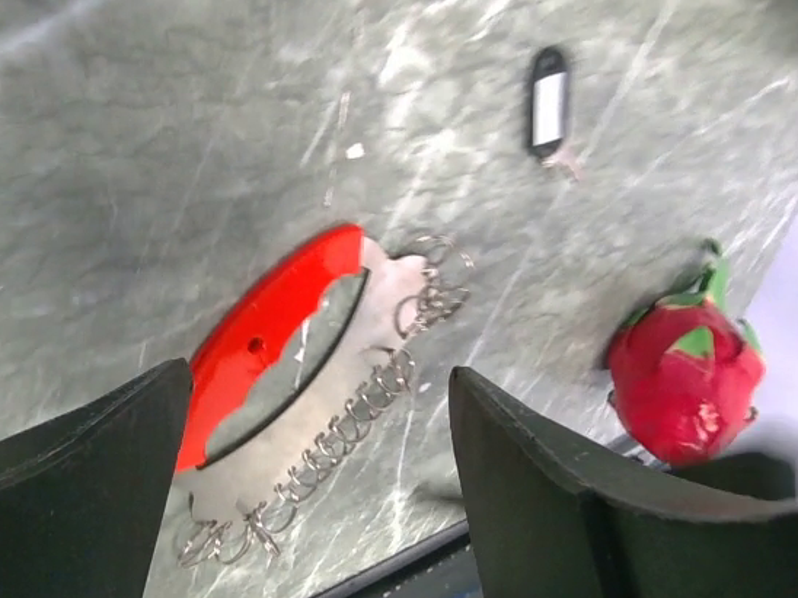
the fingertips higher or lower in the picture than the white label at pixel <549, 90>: Lower.
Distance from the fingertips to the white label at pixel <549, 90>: 18.1 cm.
